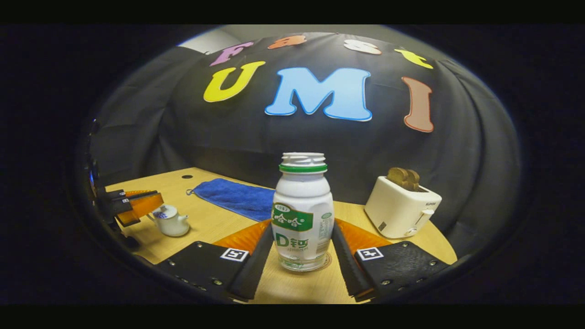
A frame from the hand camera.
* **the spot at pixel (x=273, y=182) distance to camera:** 52.9 cm
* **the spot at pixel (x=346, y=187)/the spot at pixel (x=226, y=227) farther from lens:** The spot at pixel (x=346, y=187)
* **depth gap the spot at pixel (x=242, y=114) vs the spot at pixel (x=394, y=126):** 12.2 cm
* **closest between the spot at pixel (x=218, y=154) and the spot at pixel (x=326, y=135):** The spot at pixel (x=326, y=135)
